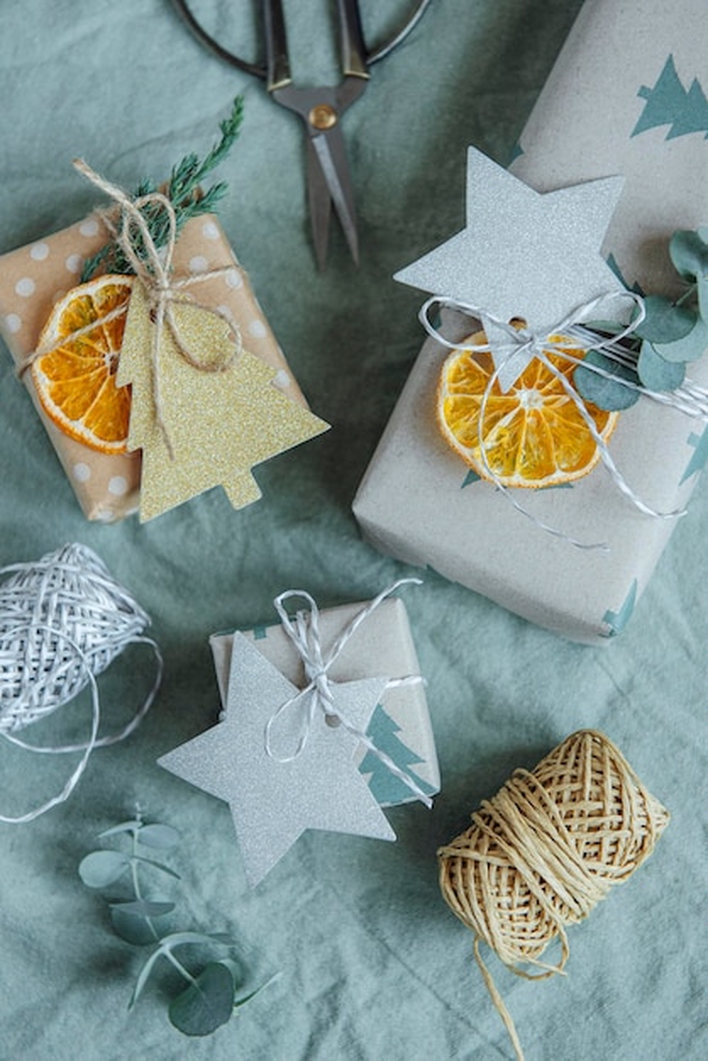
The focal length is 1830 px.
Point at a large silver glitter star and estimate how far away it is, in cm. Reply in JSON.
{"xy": [276, 780], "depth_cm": 67.6}
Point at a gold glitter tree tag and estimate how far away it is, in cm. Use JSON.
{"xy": [202, 409], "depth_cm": 67.1}
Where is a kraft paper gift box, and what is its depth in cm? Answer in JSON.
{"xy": [356, 665], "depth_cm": 68.2}
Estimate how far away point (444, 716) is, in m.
0.724
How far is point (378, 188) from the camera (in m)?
0.725
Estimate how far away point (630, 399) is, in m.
0.645
